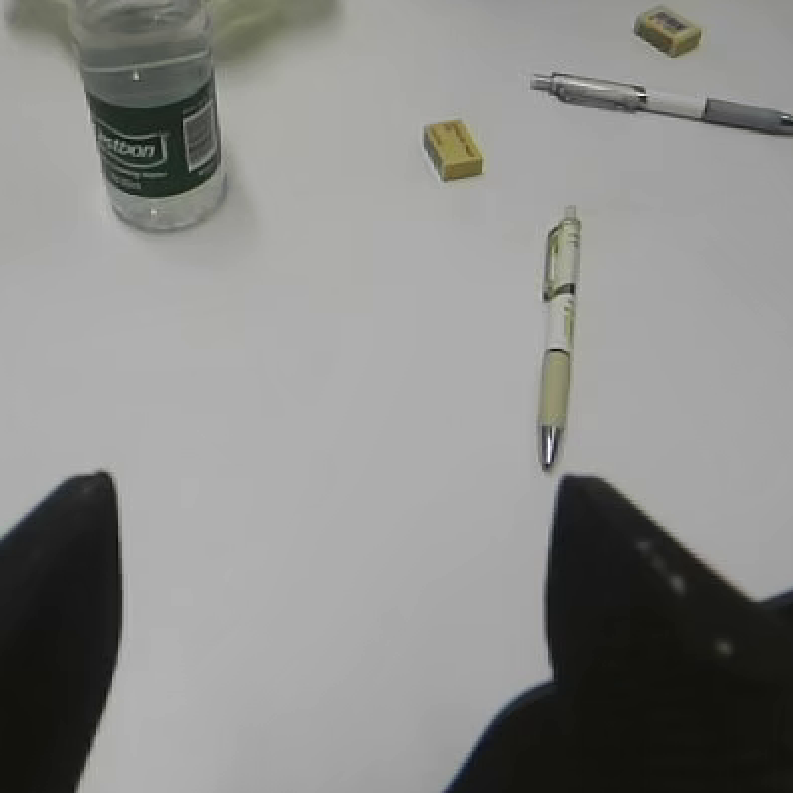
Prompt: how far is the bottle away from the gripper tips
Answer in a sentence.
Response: It's 12.7 inches.

